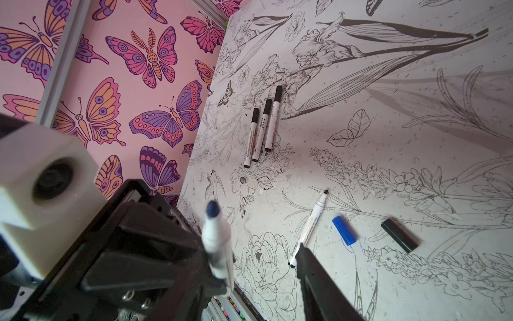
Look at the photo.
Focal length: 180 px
<question>As seen from the wrist camera, should the black pen cap at column 401, row 237 be pushed left or right so that it lines up with the gripper?
1) left
2) right</question>
<answer>1</answer>
<question>If the blue cap at column 346, row 233 stays put, must the gripper move to the right to align with it?
1) Yes
2) No</question>
<answer>1</answer>
